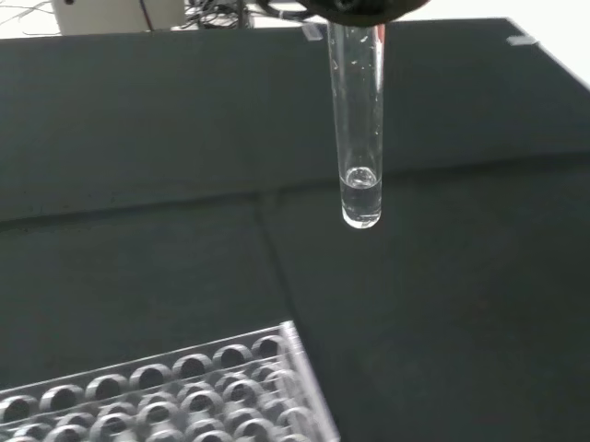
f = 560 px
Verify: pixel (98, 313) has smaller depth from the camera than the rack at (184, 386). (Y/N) N.
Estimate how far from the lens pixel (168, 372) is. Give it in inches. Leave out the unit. 13.7
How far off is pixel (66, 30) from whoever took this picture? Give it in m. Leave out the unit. 1.852
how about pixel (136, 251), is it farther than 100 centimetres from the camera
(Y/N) N.
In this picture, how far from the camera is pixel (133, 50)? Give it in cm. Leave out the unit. 72.3
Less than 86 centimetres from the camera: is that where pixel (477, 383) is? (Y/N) Y.
